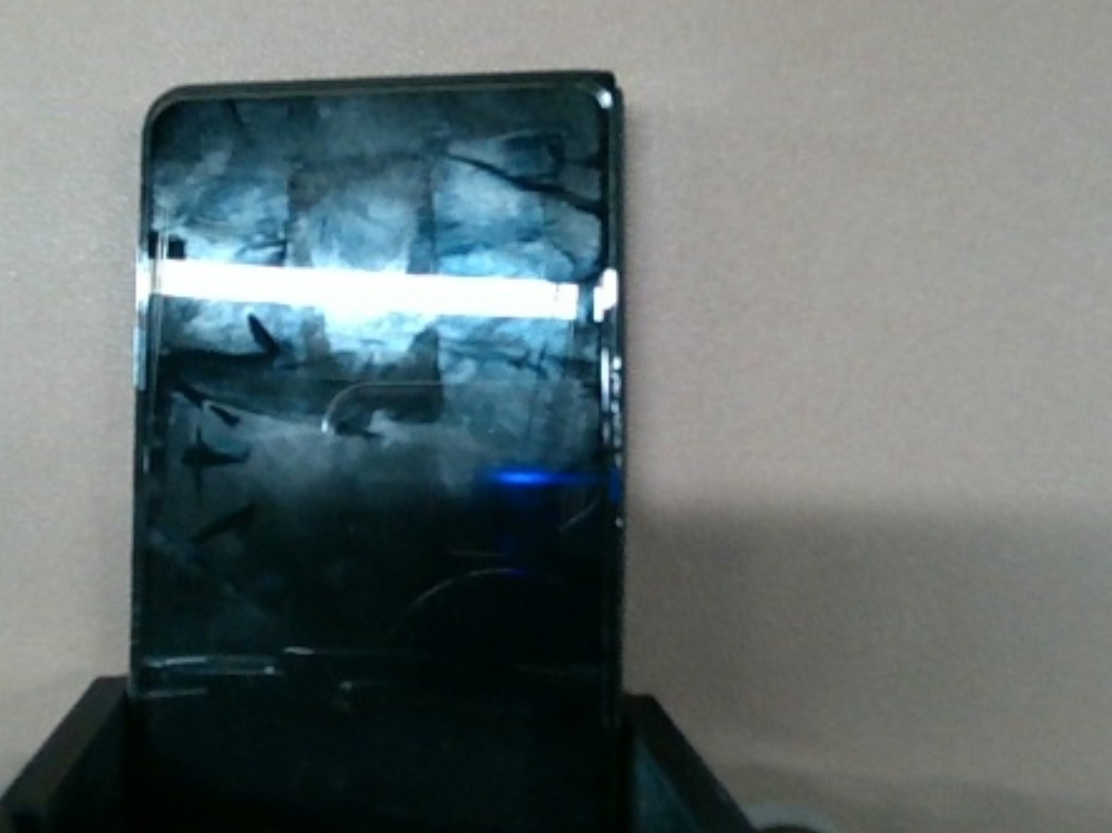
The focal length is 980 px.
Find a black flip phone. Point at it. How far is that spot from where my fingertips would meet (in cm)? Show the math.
Where the fingertips would meet: pixel (387, 721), depth ≈ 16.4 cm
Black flip phone: pixel (381, 368), depth ≈ 14.0 cm
Ahead = object depth − fingertip depth = 14.0 − 16.4 = -2.4 cm
Right of the fingertips ≈ 0.1 cm
Down from the fingertips ≈ -5.9 cm
Straight-line distance = √(ahead² + right² + down²) = √((-2.4)² + 0.1² + (-5.9)²) = 6.4 cm
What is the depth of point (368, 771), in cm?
13.7
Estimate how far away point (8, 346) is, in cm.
16.0
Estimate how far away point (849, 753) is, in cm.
14.6
